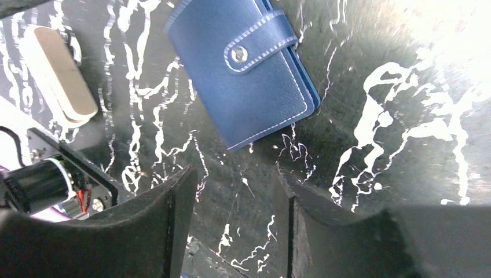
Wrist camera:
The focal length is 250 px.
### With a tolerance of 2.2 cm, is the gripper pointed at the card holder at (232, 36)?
no

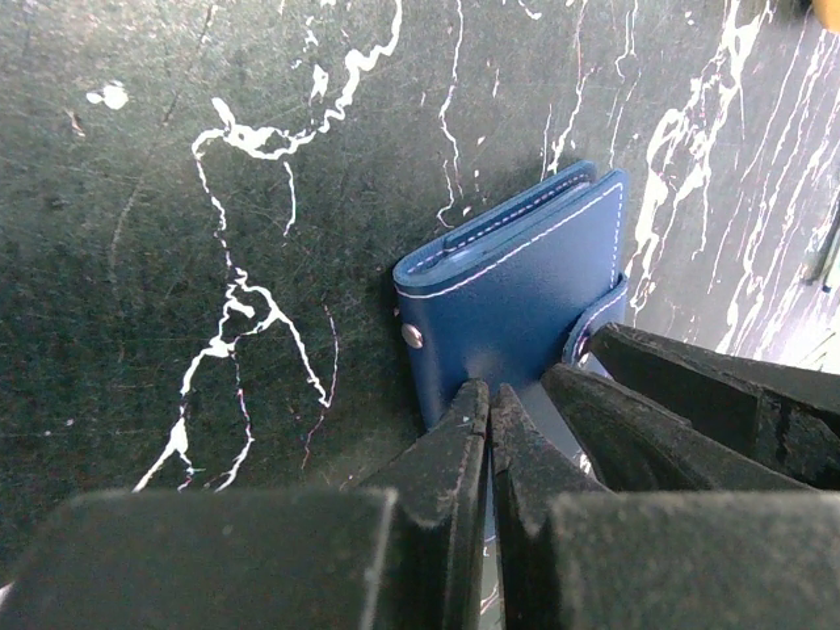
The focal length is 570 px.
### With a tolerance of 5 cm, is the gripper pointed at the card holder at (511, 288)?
yes

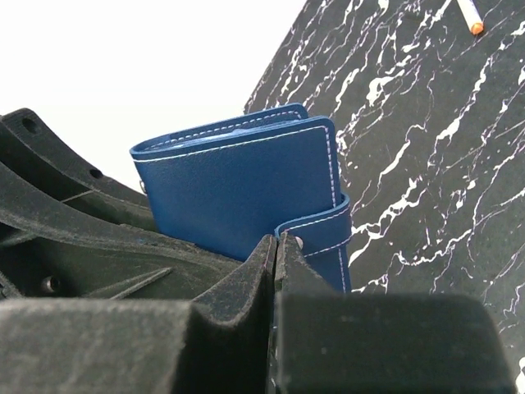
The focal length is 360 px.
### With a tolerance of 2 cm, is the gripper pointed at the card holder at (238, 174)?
no

